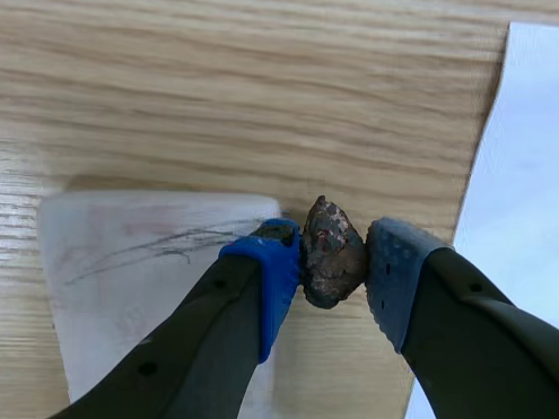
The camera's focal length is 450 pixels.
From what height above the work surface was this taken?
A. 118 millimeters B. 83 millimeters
A. 118 millimeters
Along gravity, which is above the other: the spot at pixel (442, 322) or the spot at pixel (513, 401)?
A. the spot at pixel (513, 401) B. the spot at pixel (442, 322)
A. the spot at pixel (513, 401)
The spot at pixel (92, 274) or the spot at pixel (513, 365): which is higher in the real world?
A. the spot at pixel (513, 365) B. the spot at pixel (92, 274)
A. the spot at pixel (513, 365)
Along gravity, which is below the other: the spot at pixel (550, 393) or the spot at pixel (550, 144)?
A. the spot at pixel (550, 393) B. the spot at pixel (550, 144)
B. the spot at pixel (550, 144)
